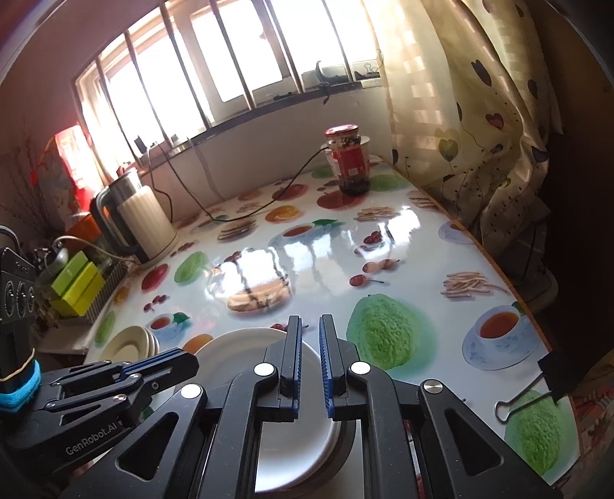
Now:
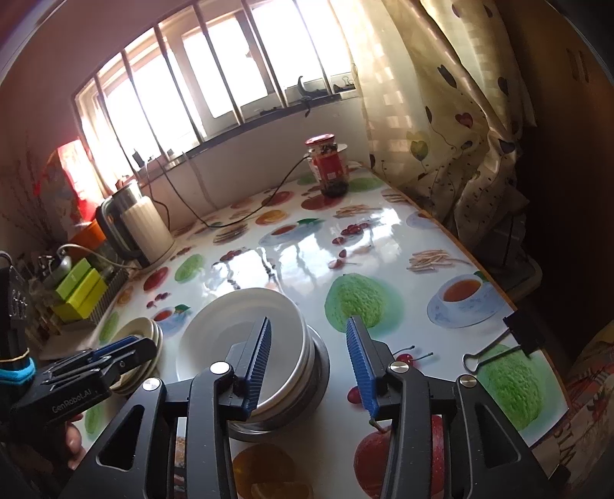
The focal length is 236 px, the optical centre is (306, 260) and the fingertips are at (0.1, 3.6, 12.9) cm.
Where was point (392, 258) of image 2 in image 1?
[424, 278]
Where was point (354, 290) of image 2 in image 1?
[380, 316]
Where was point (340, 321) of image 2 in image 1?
[364, 354]
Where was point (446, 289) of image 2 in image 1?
[483, 322]
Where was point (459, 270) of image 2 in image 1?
[497, 299]
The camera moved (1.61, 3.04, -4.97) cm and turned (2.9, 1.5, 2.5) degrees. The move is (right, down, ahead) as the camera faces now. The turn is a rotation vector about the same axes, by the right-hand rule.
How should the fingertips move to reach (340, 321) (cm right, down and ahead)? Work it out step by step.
Match in image 1: (364, 354)
Lens distortion: too large to triangulate
Estimated depth ~ 25.4 cm
Right of the camera = (x - centre x) * depth / focal length = (340 - 306) * 25.4 / 236 = 3.7 cm
Down from the camera = (y - centre y) * depth / focal length = (321 - 260) * 25.4 / 236 = 6.6 cm
Offset = (right, down, depth) - fingertips = (3.7, 6.6, 25.4) - (0.1, 3.6, 12.9) = (3.6, 3.0, 12.5) cm
Would closing now pinch that exact spot? no
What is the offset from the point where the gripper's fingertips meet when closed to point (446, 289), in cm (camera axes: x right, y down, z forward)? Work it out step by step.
Match in image 1: (483, 322)
Lens distortion: too large to triangulate
Estimated depth ~ 23.1 cm
Right of the camera ~ 15.7 cm
Down from the camera ~ 3.2 cm
Offset = (right, down, depth) - fingertips = (15.7, 3.2, 23.1) - (0.1, 3.6, 12.9) = (15.6, -0.4, 10.2) cm
Would closing now pinch that exact spot? no
